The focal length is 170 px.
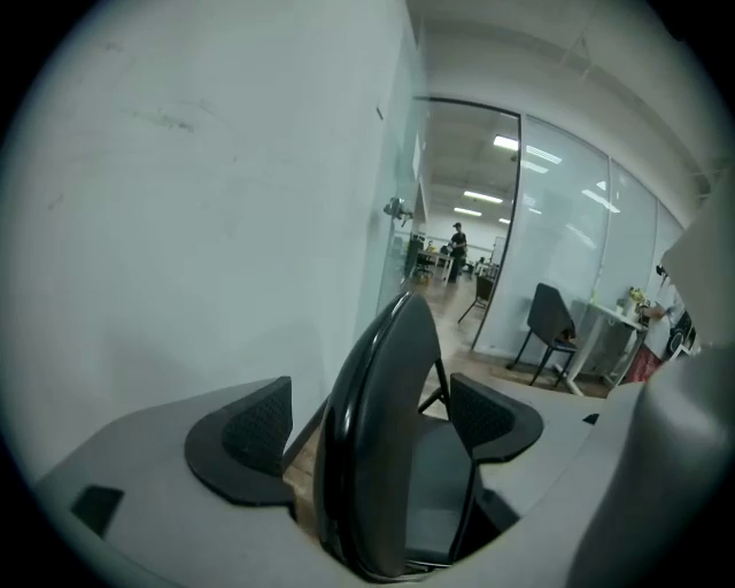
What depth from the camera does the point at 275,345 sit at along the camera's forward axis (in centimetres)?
38.9

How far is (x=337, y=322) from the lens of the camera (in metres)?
0.708

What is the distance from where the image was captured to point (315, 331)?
0.562 m

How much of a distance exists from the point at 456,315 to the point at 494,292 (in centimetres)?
108.3

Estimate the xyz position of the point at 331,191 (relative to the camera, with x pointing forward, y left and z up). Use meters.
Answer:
(0.456, 0.114, 0.297)

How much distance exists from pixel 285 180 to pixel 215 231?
0.178 meters

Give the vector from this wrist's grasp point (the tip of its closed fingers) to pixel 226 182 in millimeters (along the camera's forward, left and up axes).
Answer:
(84, 229, 225)

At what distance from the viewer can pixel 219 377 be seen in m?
0.249

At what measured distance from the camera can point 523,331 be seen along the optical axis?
1352 mm

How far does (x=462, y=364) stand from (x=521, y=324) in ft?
2.406

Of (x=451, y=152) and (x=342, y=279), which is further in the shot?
(x=451, y=152)

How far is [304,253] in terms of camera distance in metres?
0.426

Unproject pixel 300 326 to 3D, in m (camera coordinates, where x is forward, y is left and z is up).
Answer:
(0.478, 0.203, -0.096)

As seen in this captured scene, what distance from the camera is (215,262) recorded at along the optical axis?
0.217 metres

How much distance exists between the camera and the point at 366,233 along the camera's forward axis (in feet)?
2.585

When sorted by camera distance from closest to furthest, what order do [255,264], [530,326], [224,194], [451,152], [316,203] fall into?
[224,194] < [255,264] < [316,203] < [530,326] < [451,152]

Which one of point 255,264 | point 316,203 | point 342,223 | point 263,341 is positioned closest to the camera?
point 255,264

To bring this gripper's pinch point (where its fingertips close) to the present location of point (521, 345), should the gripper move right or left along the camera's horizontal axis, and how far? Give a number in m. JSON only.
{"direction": "right", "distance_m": 1.504}

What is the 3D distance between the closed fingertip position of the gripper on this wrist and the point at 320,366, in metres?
0.630

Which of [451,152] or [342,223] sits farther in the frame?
[451,152]

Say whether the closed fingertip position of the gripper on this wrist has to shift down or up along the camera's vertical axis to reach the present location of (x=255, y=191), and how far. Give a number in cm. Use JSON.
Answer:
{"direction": "up", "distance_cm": 23.4}

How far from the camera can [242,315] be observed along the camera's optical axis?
0.287 m

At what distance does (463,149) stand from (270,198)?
470.9 centimetres

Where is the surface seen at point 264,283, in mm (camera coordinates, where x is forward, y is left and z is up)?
(326, 218, 22)

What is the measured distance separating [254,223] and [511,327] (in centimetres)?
197.5

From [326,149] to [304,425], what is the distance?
3.200ft

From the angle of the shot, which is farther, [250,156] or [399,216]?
[399,216]
